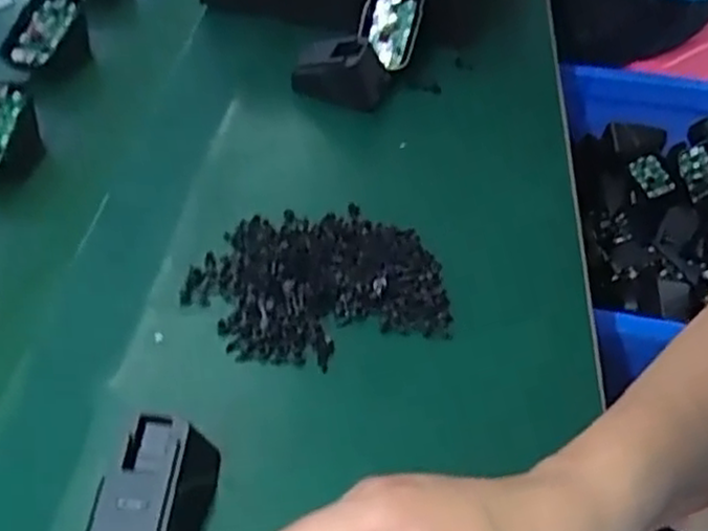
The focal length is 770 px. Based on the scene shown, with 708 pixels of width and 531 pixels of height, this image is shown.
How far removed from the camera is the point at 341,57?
0.56 m

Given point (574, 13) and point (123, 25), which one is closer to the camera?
point (123, 25)

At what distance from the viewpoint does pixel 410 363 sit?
0.42 metres

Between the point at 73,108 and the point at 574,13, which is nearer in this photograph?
the point at 73,108

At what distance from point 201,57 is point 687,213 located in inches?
20.45

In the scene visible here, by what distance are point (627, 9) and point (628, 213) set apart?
17.42 inches

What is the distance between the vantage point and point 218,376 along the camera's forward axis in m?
0.40

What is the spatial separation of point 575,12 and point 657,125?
333mm

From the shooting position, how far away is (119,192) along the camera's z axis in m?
0.58

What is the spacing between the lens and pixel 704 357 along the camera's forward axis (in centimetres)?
31.7

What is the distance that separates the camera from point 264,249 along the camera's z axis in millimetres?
453

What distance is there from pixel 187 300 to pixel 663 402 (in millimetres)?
258

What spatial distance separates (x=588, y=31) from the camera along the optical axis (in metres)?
1.13

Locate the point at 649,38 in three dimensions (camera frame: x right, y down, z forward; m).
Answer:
(0.438, -0.336, 1.126)

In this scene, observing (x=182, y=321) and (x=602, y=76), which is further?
(x=602, y=76)

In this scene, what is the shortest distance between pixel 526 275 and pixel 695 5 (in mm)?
674

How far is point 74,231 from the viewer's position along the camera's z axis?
1.695ft

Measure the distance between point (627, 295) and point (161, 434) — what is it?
498 mm

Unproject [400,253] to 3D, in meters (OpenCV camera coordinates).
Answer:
(0.028, -0.007, 0.464)

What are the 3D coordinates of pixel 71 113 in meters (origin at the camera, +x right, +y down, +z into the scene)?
(-0.206, -0.111, 0.591)

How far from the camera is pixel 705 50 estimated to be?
1.16 m

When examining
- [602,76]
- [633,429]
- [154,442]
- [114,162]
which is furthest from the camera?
[602,76]

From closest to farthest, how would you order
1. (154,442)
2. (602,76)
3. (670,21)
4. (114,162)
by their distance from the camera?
(154,442)
(114,162)
(602,76)
(670,21)
